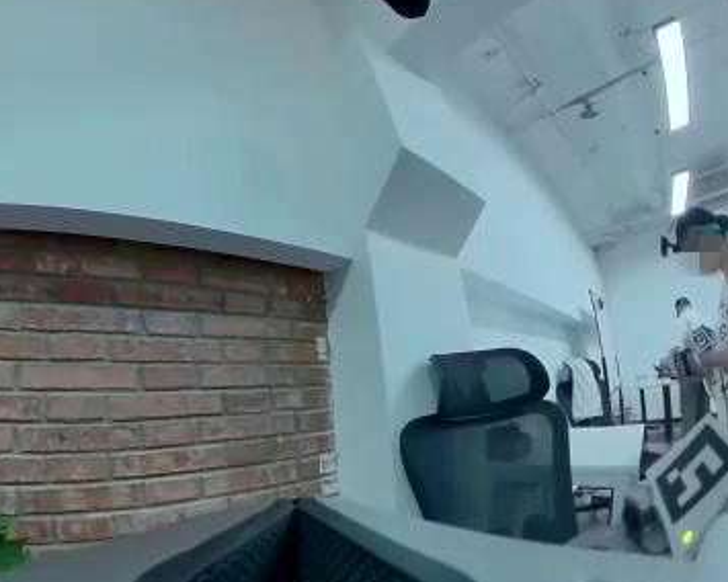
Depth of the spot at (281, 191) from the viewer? 26.5 inches.
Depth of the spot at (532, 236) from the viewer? 78.7 inches.
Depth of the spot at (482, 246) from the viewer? 53.4 inches.
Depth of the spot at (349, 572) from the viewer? 2.6 inches.
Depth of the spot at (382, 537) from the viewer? 2.7 inches.
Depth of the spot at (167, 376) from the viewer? 19.7 inches.
